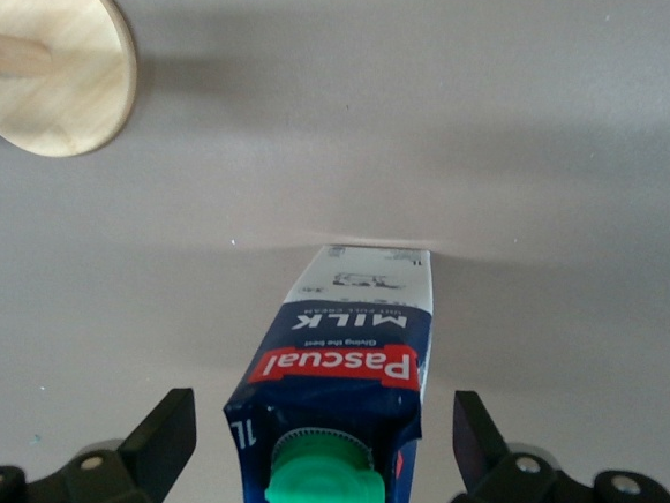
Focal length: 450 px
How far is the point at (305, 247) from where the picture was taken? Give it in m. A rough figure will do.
0.32
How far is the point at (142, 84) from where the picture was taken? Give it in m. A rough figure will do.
0.30
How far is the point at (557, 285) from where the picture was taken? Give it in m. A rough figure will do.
0.30
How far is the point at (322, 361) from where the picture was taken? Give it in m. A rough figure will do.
0.15
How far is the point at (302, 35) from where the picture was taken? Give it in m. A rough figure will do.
0.28
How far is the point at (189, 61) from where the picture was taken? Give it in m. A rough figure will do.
0.29
